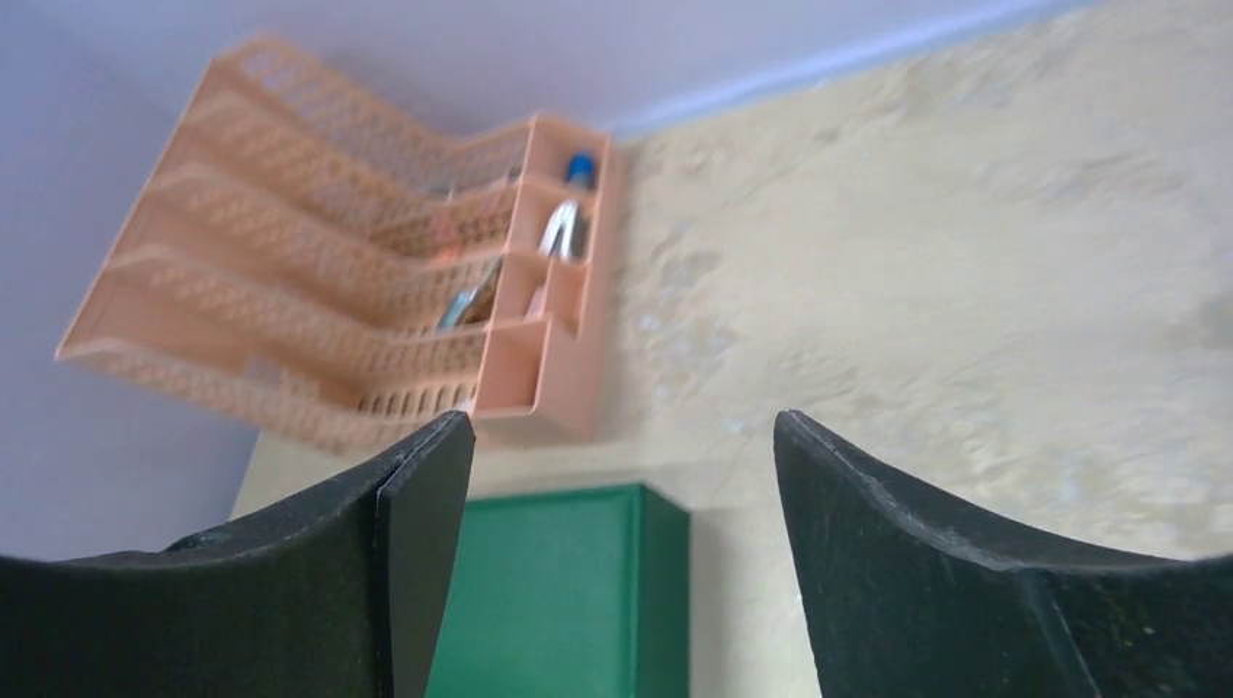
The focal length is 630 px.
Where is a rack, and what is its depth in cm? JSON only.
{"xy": [237, 294], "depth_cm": 53.3}
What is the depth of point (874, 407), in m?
0.46
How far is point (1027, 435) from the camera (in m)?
0.41
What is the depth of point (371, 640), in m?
0.09
